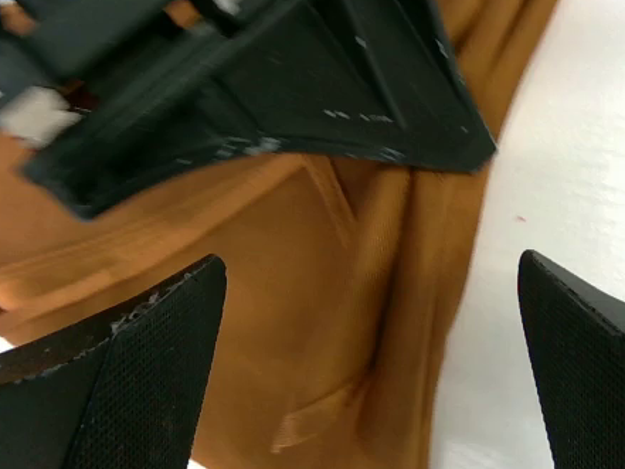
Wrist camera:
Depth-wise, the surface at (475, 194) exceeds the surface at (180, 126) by five centimetres.
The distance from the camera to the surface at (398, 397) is nineteen centimetres.
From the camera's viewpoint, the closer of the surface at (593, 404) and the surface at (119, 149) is the surface at (593, 404).
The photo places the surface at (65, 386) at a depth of eight centimetres.
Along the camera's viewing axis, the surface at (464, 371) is eighteen centimetres out.
